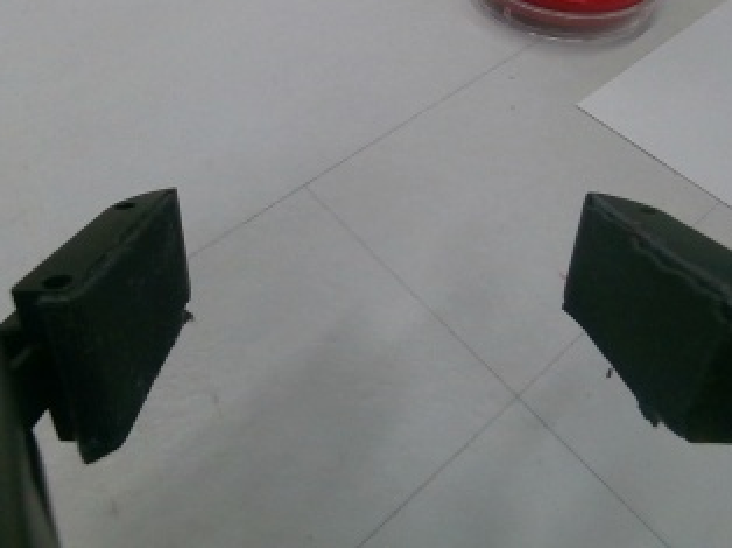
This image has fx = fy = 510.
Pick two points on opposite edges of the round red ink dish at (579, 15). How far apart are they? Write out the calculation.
Physical span ≈ 6.6 cm
Edges: (495, 13), (651, 13)
Apparent span = 651 - 495 = 156 px
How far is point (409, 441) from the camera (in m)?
0.125
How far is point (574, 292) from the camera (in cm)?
10.1
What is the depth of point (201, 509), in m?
0.118
